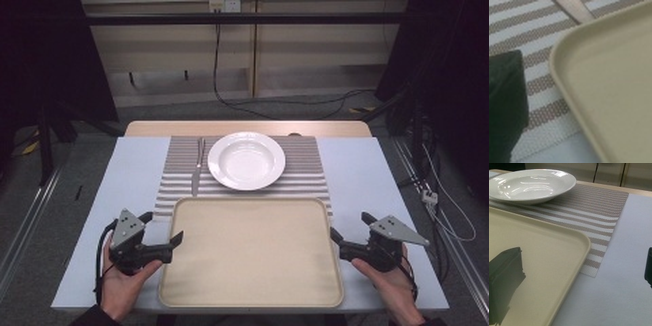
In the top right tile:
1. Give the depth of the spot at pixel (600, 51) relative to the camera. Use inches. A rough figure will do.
about 9 inches
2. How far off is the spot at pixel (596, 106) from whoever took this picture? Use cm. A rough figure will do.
about 20 centimeters
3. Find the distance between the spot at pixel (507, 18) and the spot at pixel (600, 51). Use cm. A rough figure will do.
about 8 centimeters
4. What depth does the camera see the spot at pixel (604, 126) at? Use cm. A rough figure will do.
about 19 centimeters
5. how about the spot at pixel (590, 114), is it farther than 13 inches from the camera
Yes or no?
no
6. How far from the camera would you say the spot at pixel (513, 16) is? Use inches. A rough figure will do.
about 11 inches
